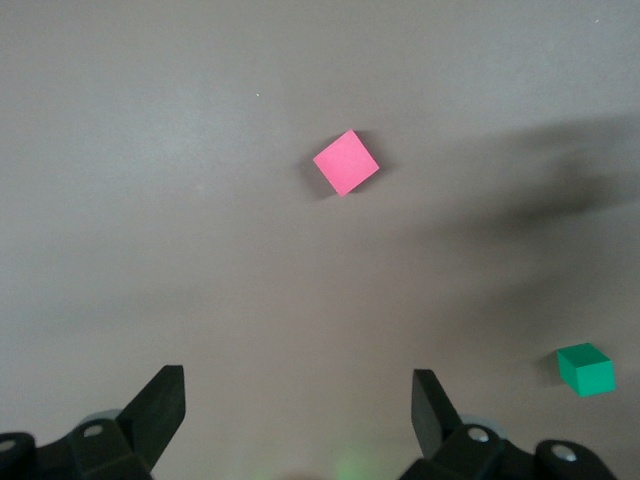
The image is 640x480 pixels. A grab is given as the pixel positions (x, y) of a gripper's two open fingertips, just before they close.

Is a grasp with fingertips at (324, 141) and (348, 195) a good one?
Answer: Yes

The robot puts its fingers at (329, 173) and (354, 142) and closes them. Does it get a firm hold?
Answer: No

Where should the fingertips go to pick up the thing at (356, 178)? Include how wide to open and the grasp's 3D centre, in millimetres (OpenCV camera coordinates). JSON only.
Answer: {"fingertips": [[321, 181], [371, 143]], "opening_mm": 81, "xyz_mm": [30, -106, 506]}

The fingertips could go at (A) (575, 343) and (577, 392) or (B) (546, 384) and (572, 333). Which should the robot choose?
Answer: A

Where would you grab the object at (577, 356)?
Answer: [[569, 391], [597, 341]]

